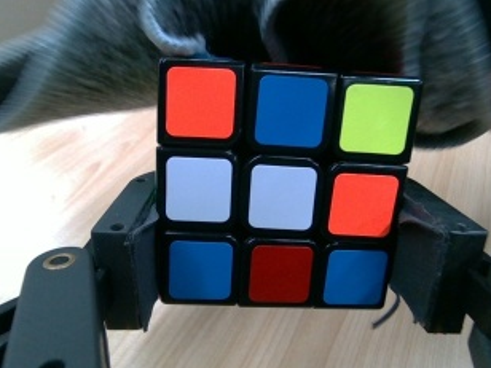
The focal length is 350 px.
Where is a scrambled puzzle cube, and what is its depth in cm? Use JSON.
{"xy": [284, 137], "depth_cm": 8.1}
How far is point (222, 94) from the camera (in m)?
0.079
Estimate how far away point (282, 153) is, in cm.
8.2
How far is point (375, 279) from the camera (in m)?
0.088
